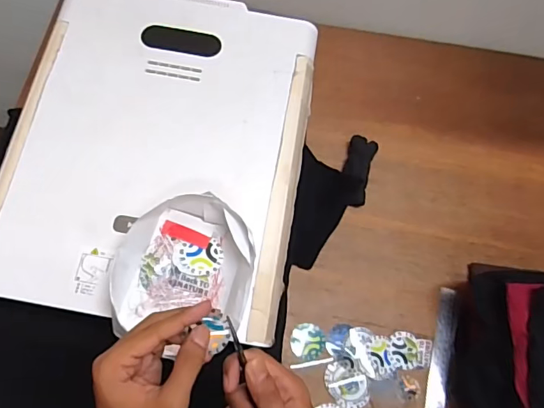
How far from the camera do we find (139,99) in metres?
0.665

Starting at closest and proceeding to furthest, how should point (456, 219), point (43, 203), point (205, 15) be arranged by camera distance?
point (43, 203) < point (205, 15) < point (456, 219)

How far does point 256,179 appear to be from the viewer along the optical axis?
0.637 m

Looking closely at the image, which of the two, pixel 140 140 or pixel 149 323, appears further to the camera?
pixel 140 140

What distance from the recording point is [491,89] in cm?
93.5

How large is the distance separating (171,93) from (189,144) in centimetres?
8.5

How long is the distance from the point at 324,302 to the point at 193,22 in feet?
1.604

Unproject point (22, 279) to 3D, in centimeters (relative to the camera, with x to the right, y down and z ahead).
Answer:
(-31.7, 9.5, 55.1)

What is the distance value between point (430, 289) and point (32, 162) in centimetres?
64.3

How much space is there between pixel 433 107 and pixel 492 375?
0.504 m

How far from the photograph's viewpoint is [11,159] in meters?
0.607

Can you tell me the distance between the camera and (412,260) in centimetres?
79.8

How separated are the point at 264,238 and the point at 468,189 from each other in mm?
450

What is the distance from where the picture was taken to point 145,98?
667 millimetres

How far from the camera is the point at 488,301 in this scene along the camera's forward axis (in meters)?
0.683

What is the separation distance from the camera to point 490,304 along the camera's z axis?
2.227 ft

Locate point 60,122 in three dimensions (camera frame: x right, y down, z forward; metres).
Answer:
(-0.302, -0.115, 0.630)

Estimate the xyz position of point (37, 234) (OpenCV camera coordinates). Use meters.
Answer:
(-0.307, 0.039, 0.573)

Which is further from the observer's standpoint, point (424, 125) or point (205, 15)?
point (424, 125)

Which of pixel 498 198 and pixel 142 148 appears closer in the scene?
pixel 142 148

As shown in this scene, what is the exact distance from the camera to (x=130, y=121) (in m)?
0.654

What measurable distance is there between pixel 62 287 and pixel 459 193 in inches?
26.66

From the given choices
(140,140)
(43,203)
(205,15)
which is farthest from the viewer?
(205,15)
